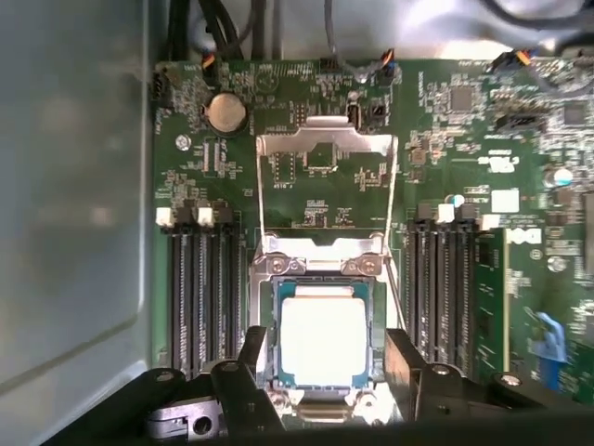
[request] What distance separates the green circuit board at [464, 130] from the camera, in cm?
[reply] 19.0 cm
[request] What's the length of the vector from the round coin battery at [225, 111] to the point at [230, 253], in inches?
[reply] 2.9 in
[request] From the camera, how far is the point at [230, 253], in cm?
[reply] 18.9 cm
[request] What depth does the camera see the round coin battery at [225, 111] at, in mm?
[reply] 188 mm
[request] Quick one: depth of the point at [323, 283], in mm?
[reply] 185 mm
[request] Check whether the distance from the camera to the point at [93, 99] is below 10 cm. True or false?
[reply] false
